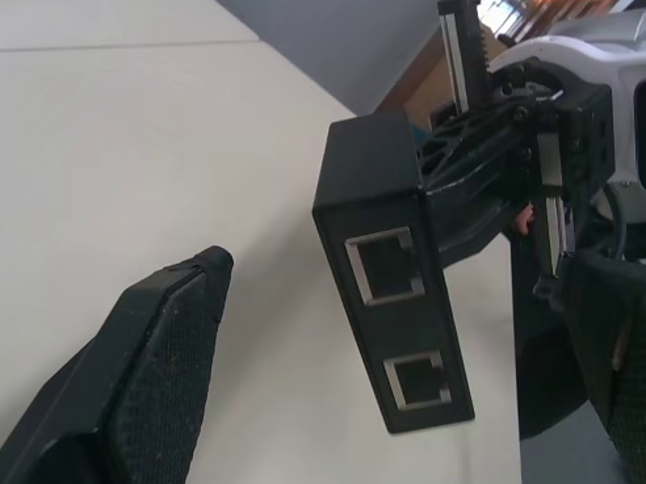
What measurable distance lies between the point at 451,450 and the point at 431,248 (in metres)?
0.234

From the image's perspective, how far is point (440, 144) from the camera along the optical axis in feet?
0.519

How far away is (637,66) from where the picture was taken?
15.3cm

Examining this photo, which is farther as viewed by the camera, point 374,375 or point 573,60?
point 573,60

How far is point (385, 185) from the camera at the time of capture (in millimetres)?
99

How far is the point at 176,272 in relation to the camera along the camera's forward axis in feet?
0.310

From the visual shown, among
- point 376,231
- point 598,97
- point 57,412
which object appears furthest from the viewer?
point 598,97

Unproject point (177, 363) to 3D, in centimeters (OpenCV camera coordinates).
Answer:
(-2.1, 1.7, 7.5)

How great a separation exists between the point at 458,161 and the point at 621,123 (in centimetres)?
6.2

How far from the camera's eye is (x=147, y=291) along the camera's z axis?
0.082m

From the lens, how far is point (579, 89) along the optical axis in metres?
0.158

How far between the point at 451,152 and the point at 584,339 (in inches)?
2.87

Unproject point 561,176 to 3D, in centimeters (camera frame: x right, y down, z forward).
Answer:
(7.4, -2.0, 15.6)

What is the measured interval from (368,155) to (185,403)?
0.066 metres

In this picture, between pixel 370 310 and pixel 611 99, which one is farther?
pixel 611 99

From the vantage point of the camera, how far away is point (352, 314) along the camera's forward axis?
106 millimetres

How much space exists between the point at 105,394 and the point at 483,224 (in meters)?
0.121

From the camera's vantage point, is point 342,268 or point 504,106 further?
point 504,106

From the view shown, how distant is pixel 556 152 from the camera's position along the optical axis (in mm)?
155

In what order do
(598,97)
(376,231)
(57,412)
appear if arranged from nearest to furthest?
(57,412), (376,231), (598,97)

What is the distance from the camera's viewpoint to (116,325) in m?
0.074

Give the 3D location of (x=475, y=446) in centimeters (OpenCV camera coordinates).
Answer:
(9.2, 12.4, 31.1)

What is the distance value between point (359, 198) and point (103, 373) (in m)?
0.052
